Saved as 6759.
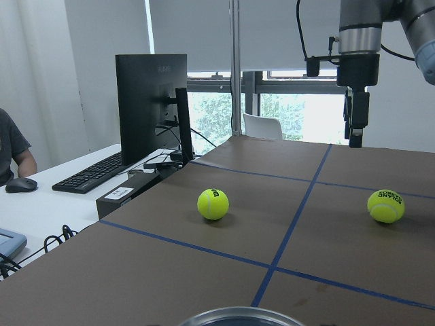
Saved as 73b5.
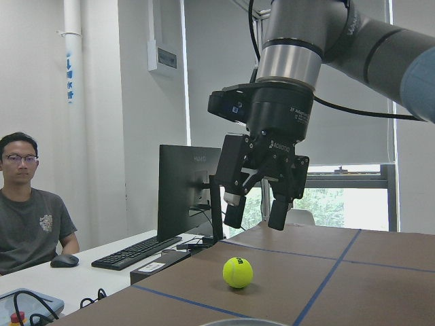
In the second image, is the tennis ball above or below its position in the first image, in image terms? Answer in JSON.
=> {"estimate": "below"}
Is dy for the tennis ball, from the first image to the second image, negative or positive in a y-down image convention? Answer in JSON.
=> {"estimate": "positive"}
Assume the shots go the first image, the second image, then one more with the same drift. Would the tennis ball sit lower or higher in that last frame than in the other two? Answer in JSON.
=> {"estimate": "lower"}
